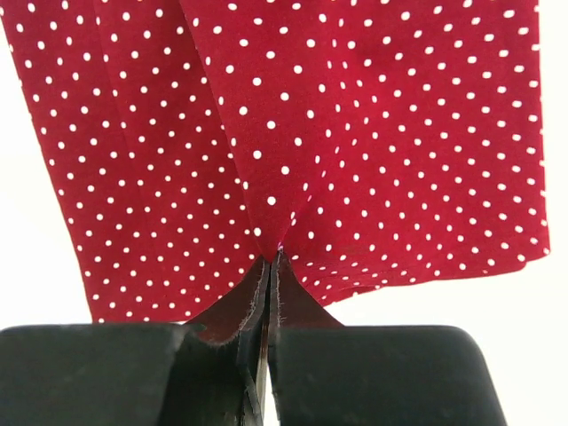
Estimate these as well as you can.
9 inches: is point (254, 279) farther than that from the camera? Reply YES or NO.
NO.
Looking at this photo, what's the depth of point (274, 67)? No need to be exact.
About 15 centimetres.
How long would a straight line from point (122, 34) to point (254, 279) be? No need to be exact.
About 15 centimetres.
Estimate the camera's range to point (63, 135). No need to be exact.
About 20 centimetres.
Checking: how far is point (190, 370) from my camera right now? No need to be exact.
About 4 centimetres.
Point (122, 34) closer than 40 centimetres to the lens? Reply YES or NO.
YES.
